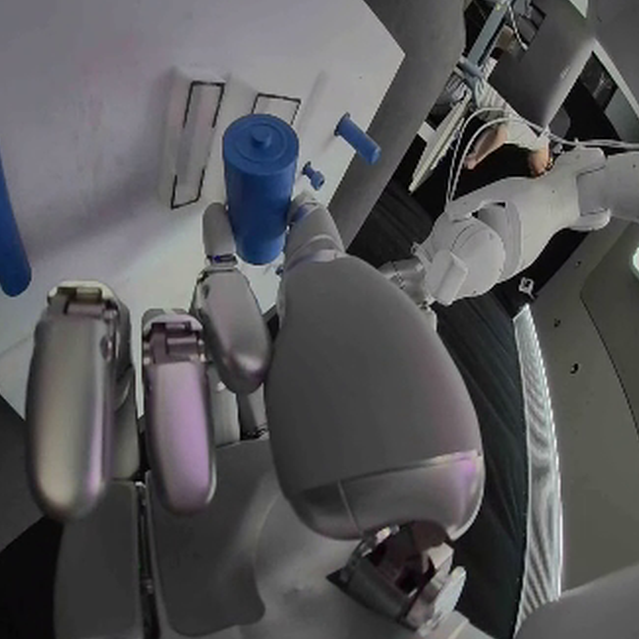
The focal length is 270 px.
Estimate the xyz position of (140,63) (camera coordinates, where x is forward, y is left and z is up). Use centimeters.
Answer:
(6.4, 6.5, 7.6)

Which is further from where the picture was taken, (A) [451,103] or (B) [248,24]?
(A) [451,103]

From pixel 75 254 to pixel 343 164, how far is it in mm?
292

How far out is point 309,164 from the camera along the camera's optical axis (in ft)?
0.717

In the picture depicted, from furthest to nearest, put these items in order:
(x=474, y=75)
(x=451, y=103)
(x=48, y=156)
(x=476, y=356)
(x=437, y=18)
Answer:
(x=476, y=356) > (x=451, y=103) > (x=474, y=75) > (x=437, y=18) > (x=48, y=156)

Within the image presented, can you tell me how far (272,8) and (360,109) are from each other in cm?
17.0

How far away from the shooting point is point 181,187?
0.370 feet

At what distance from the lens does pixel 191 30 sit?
7.1 centimetres

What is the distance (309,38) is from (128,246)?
148 millimetres

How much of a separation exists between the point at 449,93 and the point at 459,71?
214 mm

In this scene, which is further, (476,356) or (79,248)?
(476,356)

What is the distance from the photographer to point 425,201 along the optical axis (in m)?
2.493

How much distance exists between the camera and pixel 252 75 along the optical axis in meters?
0.113

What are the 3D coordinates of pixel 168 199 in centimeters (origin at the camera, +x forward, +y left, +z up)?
(11.3, 7.5, 4.8)

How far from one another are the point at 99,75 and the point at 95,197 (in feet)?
0.148

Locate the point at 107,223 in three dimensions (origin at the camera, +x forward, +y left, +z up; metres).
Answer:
(0.097, 0.101, 0.035)

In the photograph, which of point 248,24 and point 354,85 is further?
point 354,85

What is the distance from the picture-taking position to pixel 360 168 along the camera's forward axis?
0.396 meters

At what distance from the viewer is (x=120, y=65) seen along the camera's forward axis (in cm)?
5.8

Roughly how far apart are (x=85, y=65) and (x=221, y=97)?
0.193 ft

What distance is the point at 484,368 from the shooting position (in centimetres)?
203.2

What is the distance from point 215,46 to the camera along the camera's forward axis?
8.5 cm

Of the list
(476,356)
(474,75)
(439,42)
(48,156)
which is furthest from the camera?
(476,356)
